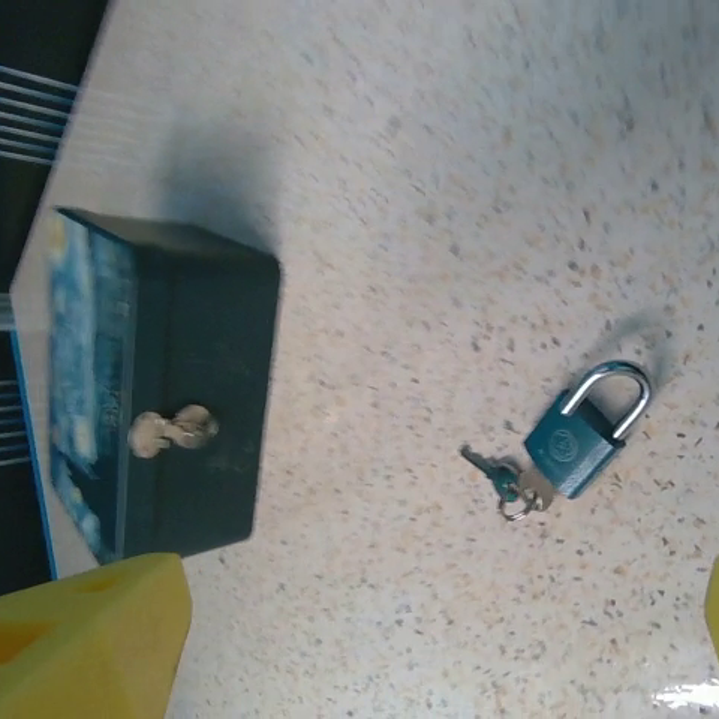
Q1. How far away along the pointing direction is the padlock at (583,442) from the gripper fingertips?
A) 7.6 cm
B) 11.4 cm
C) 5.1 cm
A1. A

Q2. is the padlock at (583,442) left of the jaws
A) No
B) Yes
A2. A

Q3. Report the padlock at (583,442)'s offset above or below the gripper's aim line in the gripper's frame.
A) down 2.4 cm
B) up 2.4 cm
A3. A

